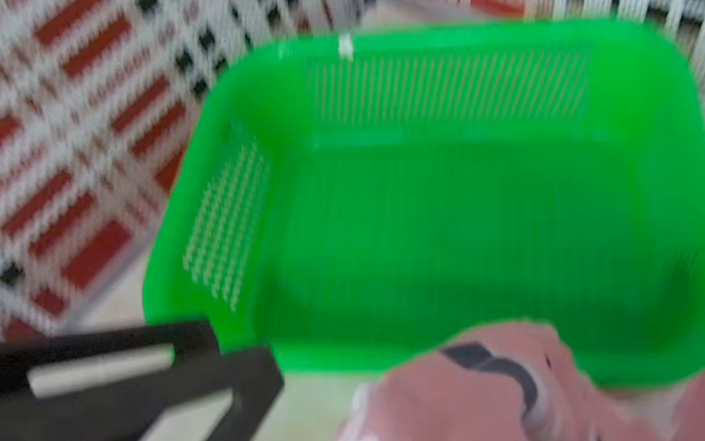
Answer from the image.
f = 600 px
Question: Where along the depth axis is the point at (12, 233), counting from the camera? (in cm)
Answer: 54.4 cm.

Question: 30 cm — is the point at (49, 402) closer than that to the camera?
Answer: Yes.

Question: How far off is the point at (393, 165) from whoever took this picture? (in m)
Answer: 0.538 m.

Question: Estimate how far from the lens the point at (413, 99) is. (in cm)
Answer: 51.8 cm.

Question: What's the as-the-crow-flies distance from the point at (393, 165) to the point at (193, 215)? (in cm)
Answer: 17.8 cm.

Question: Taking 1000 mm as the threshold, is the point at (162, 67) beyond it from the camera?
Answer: No.

